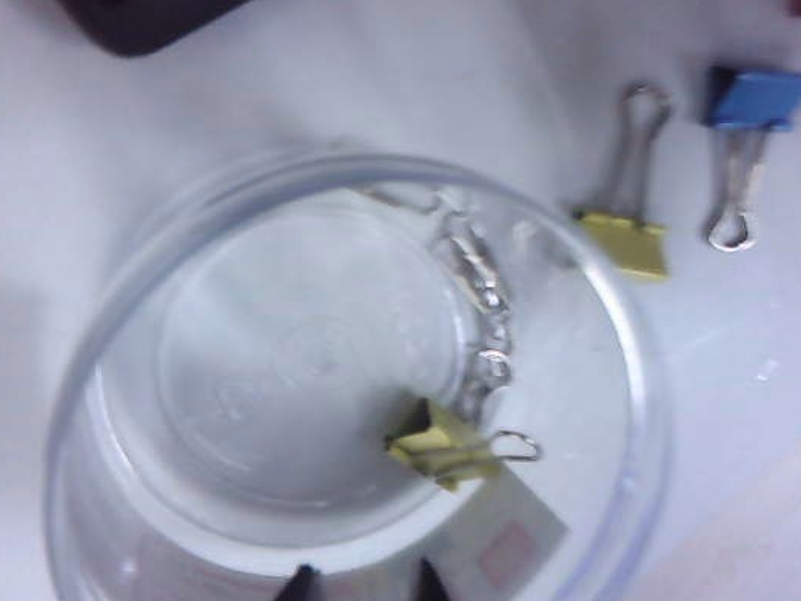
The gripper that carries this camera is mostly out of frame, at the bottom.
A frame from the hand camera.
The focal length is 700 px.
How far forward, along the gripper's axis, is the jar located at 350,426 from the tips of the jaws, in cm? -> 7
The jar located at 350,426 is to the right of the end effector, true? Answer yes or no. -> No.
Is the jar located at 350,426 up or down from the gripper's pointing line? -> down
